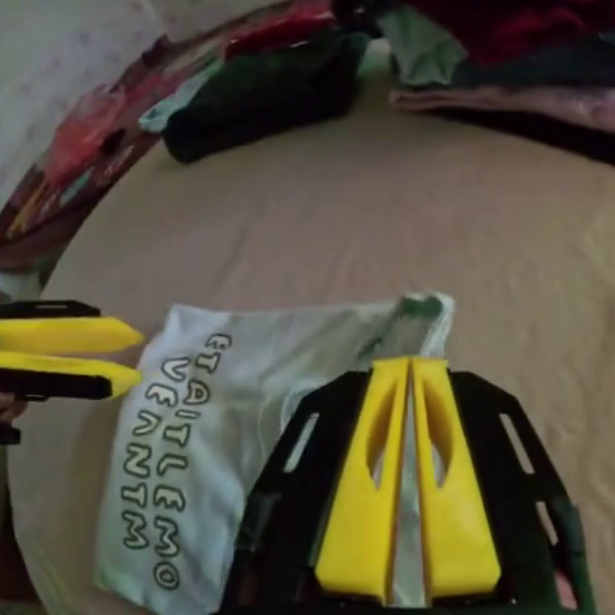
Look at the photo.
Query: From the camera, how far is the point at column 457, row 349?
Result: Maybe 23.2 cm.
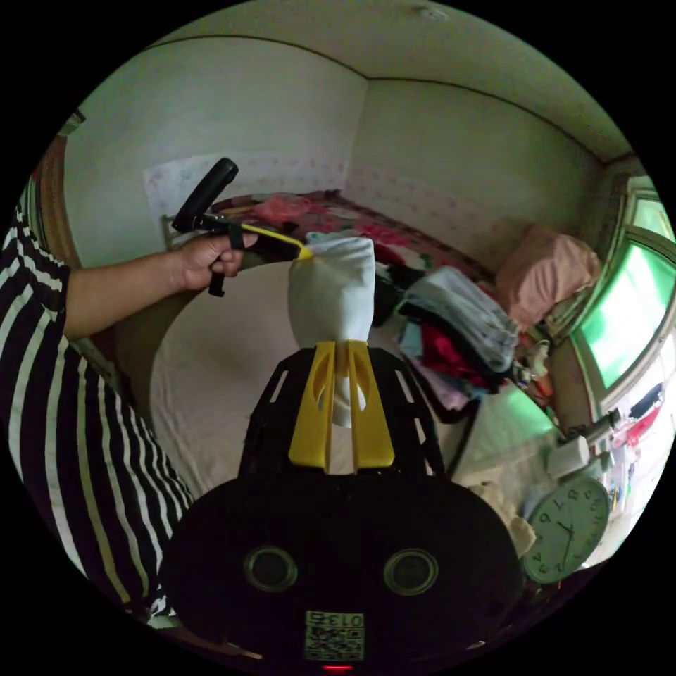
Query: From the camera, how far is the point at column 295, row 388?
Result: Maybe 8.4 cm.
